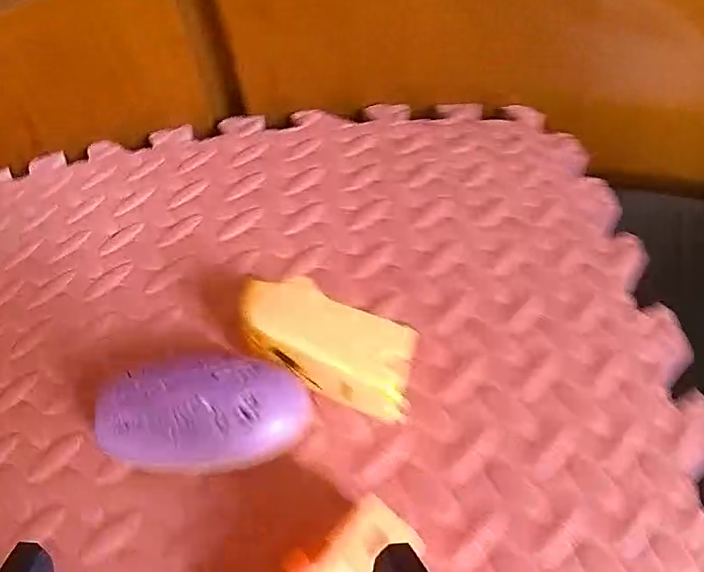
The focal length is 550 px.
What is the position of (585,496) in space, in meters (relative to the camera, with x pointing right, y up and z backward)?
(0.087, -0.068, -0.173)

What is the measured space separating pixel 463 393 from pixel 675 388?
0.098 metres

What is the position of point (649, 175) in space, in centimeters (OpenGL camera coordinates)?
(23.5, 9.6, -38.0)

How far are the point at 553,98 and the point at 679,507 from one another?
264mm

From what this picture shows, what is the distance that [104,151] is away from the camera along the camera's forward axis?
0.329m

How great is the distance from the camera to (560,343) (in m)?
0.217

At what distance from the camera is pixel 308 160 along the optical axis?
0.302 meters

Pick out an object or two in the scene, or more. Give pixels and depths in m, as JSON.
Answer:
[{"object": "yellow wedge", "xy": [335, 347], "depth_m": 0.185}]

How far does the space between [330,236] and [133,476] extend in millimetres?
140

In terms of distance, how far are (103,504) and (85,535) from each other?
13 mm

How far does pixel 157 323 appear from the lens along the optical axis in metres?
0.226

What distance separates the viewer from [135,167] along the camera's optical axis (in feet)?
1.019

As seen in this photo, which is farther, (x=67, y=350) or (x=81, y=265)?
(x=81, y=265)

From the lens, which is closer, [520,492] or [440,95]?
[520,492]

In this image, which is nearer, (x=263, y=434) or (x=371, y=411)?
(x=263, y=434)

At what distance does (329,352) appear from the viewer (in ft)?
0.605

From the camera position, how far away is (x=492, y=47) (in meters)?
0.314

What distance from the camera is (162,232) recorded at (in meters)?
0.267
